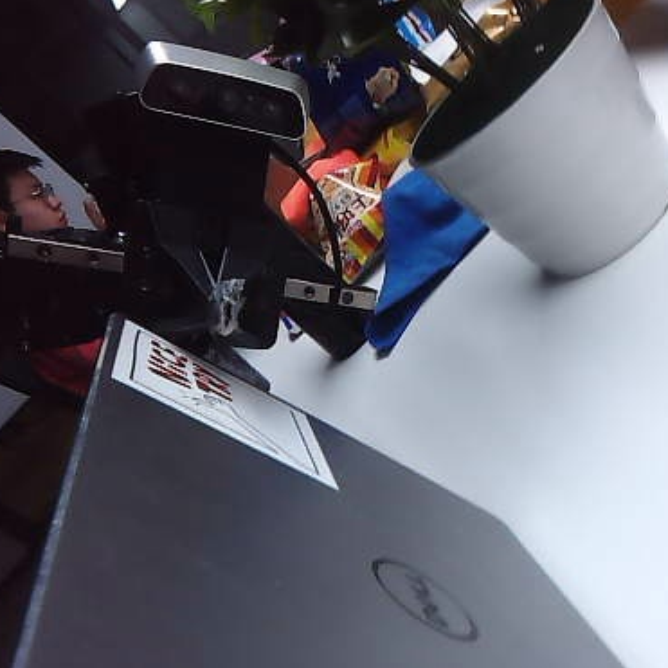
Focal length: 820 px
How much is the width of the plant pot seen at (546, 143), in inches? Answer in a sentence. I'd estimate 6.2 inches.
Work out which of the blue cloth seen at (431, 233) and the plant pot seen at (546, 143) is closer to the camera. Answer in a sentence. The plant pot sits closer.
